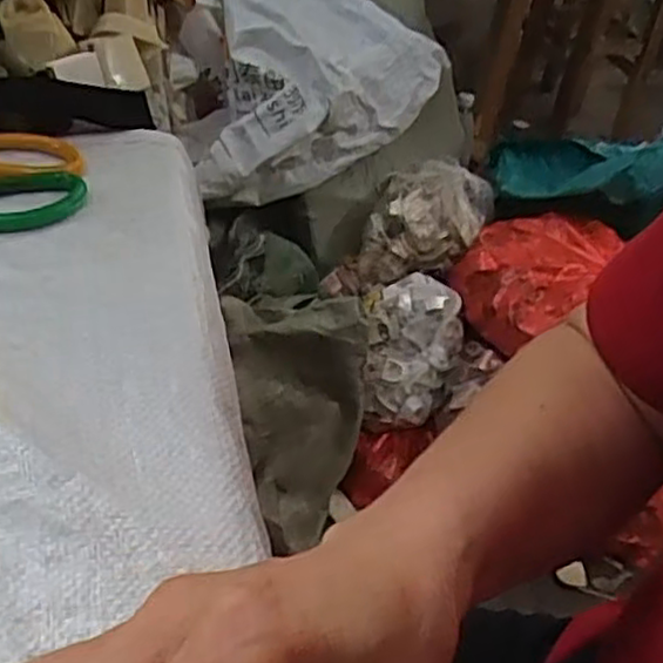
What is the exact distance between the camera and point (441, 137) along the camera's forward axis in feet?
4.77

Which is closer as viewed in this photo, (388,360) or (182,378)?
(182,378)

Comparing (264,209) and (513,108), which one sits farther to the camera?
(513,108)

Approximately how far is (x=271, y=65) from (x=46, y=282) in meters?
0.91

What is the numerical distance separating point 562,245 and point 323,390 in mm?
475

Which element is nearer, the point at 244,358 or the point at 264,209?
the point at 244,358

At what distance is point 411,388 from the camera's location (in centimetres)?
118.0

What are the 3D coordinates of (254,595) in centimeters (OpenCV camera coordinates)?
(-1.7, 5.7, 17.5)

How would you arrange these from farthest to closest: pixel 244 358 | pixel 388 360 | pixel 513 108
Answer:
pixel 513 108 → pixel 388 360 → pixel 244 358

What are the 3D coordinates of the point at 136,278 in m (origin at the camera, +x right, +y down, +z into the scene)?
(-0.106, -0.029, 0.434)

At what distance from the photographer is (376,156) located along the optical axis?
1.35m

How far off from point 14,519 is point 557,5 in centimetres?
273.8

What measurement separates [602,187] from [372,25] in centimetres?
45.7

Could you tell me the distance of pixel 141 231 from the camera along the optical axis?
0.47m

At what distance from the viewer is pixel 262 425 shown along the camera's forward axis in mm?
1036

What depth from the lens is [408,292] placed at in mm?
1215

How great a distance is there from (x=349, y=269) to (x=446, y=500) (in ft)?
3.49

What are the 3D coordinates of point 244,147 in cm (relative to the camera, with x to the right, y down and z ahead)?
(-13.3, -28.2, 122.5)

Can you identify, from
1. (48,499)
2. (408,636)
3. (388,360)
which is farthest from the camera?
(388,360)

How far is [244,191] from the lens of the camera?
127.9 cm

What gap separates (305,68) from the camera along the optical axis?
126.3 centimetres

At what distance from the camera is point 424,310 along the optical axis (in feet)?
3.91

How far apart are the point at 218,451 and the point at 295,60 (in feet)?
3.36
